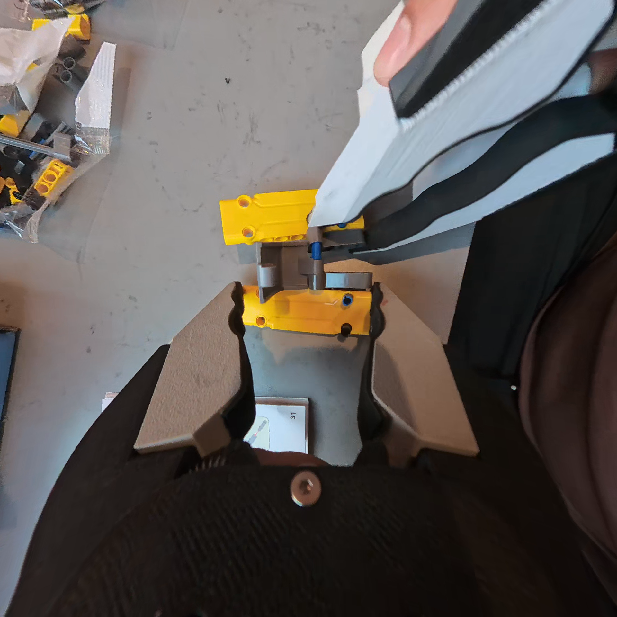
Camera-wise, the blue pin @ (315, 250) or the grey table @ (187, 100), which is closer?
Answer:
blue pin
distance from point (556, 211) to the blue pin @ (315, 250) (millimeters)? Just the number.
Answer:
237
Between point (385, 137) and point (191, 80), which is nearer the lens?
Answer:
point (385, 137)
